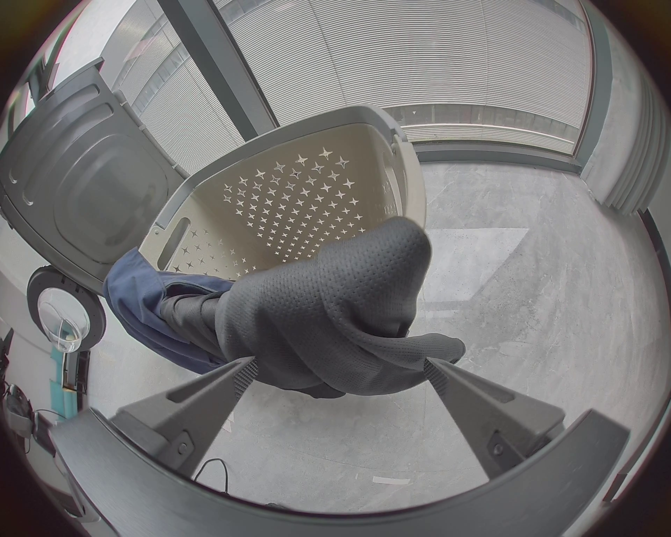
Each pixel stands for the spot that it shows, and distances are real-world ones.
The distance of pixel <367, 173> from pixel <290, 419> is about 52 cm.
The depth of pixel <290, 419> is 33 cm.
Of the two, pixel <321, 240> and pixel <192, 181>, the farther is pixel <321, 240>.
